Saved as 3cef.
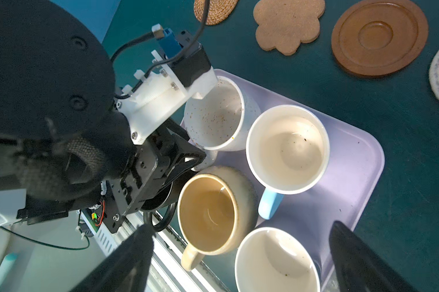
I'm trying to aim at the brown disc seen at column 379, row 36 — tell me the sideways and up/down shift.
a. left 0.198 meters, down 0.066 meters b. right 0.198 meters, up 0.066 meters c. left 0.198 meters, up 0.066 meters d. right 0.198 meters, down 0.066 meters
b.
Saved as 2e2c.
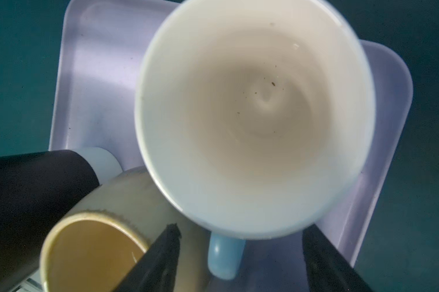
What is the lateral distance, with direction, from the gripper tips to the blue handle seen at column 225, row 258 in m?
left 0.004 meters
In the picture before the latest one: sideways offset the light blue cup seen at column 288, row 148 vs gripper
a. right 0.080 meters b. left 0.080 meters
a.
